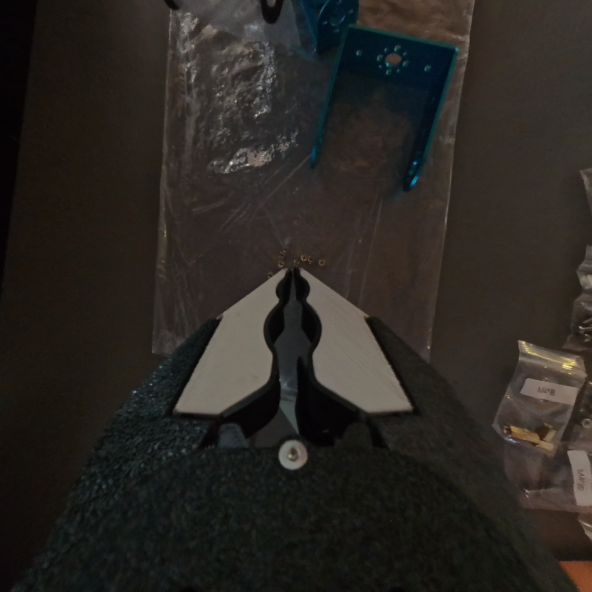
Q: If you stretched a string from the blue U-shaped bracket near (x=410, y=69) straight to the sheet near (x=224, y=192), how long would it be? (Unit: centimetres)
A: 12.4 cm.
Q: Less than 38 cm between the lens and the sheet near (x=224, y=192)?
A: Yes.
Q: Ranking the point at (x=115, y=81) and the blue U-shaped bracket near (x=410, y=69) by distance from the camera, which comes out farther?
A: The point at (x=115, y=81).
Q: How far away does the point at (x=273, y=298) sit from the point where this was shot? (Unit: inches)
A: 4.2 in.
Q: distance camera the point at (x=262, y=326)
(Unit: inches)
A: 3.6 in.
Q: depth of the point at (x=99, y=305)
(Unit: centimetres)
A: 16.5 cm.
